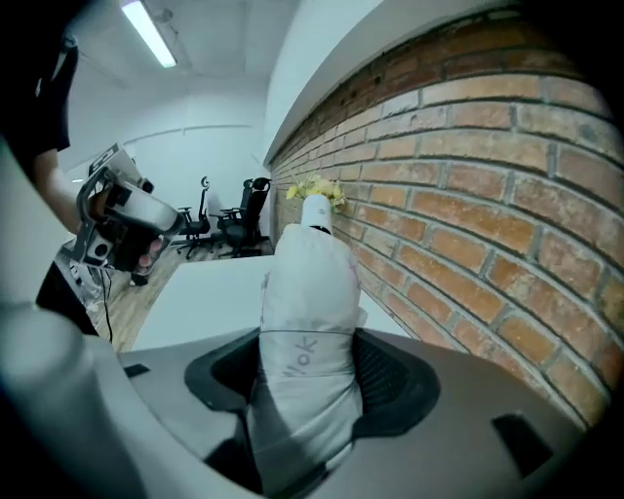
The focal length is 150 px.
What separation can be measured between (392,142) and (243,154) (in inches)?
103.64

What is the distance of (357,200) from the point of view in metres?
0.418

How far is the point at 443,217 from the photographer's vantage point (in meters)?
0.204

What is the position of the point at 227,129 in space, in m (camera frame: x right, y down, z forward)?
(-1.378, -2.026, 1.794)

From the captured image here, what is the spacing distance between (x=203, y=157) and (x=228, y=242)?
1.674 m

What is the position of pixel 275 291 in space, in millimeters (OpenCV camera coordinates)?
(-20, 22, 79)

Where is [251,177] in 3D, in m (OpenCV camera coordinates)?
(-1.046, -1.291, 2.271)

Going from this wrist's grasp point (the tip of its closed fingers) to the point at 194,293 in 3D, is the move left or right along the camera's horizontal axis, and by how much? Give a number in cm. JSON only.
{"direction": "left", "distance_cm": 30.0}

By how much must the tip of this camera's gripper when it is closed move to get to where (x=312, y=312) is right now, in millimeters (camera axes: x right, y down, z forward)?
(7, -23, -35)

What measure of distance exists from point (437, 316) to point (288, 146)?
143.9cm

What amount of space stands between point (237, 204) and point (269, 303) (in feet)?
9.086

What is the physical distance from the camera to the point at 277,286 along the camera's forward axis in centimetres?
7.9

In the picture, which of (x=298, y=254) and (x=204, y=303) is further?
(x=204, y=303)

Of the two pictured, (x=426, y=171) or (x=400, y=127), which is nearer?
(x=426, y=171)

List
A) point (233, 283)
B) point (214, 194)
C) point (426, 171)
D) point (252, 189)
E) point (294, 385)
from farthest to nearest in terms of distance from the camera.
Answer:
point (214, 194)
point (252, 189)
point (233, 283)
point (426, 171)
point (294, 385)

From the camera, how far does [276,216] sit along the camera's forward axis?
1759mm

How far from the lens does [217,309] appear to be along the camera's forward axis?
292 millimetres

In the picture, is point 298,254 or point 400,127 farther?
point 400,127

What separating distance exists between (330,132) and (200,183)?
255.4cm

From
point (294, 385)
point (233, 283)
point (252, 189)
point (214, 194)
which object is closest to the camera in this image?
point (294, 385)

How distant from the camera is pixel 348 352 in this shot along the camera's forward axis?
7.4 cm

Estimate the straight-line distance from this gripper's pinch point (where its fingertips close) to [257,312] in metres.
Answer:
0.243

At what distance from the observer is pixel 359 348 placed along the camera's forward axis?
2.95 inches

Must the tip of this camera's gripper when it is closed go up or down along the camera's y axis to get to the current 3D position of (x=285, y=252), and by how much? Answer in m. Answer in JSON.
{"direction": "up", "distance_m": 0.053}

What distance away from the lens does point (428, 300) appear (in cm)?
23.6

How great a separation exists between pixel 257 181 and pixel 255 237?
66.1 centimetres

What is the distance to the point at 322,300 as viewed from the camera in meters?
0.075
